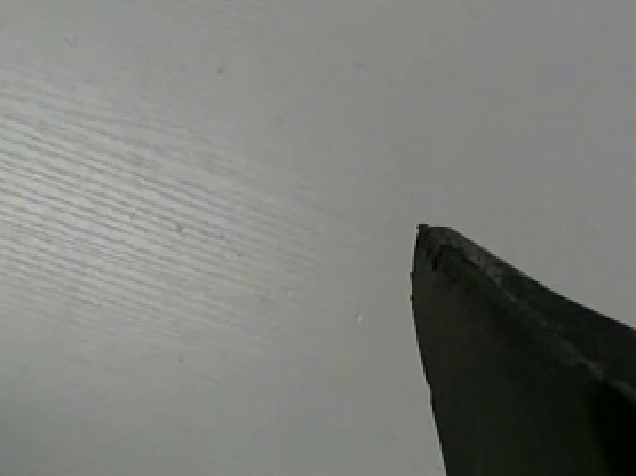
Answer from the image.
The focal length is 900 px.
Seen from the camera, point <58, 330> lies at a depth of 14 in.
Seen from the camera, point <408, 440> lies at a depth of 17 in.
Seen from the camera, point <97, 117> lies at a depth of 15 in.
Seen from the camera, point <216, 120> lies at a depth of 15 in.
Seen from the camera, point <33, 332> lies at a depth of 14 in.
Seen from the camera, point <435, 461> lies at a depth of 17 in.
